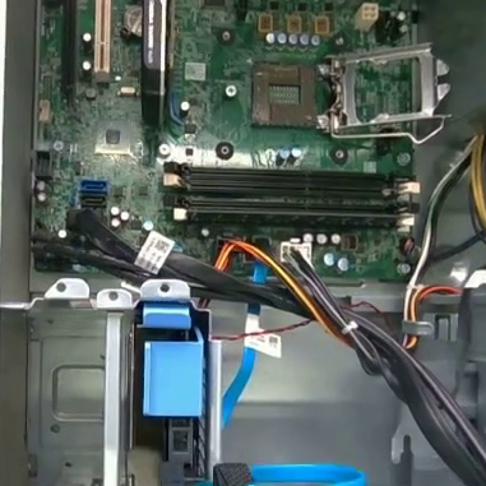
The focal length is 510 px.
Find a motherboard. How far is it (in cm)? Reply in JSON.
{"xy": [188, 95], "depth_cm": 32.7}
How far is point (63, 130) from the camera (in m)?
0.321
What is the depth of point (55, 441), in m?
0.330
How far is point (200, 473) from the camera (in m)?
0.179
